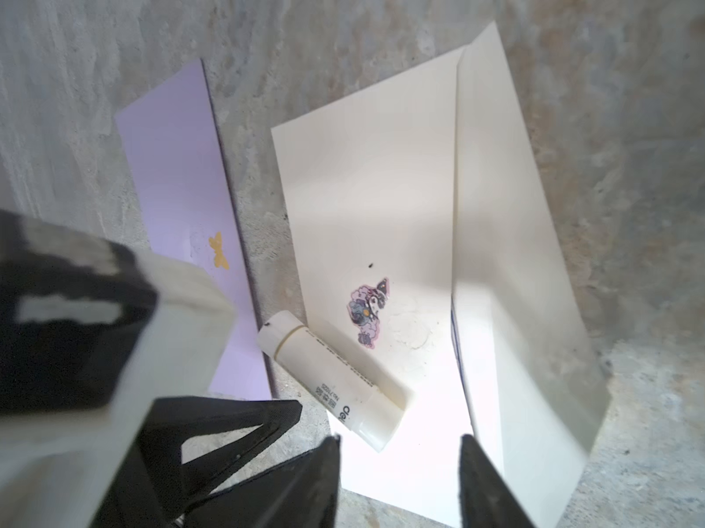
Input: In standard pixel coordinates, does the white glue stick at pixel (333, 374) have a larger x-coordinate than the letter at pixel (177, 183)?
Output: Yes
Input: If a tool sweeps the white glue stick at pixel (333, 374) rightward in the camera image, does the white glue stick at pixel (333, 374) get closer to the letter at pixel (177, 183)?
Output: No
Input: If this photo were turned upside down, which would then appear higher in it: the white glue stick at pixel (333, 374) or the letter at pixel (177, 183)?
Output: The white glue stick
